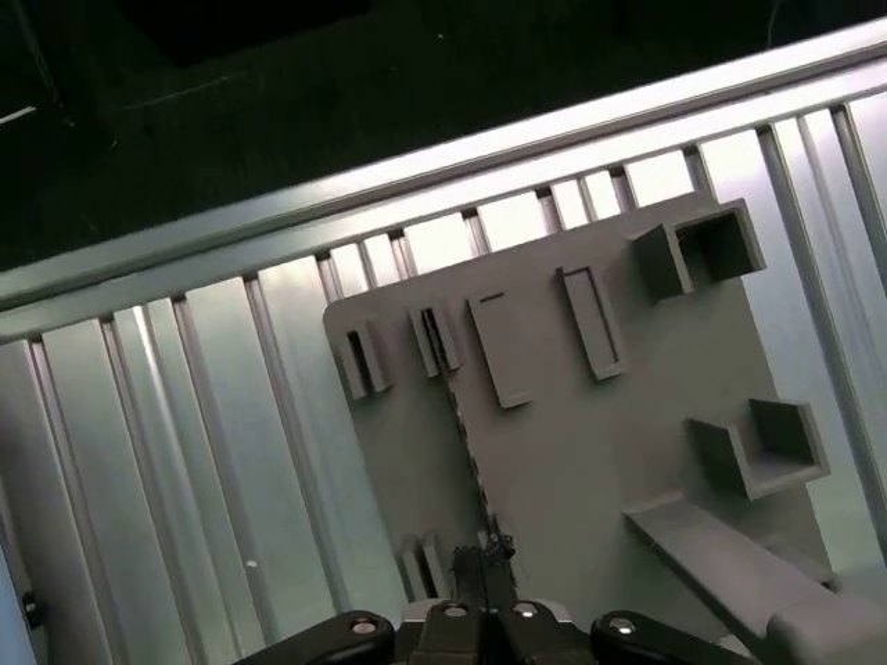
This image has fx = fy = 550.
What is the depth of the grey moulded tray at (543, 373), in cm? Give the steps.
Physical size ≈ 20.6 cm
Edges: (383, 513), (775, 393)
Size in pixels = √((775 - 383)² + (513 - 393)²) = 410 px
Depth = focal length × physical size / size in pixels = 550 × 20.6 / 410 = 27.6 cm
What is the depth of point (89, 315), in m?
0.284
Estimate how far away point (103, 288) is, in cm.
28.5
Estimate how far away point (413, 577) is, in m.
0.254
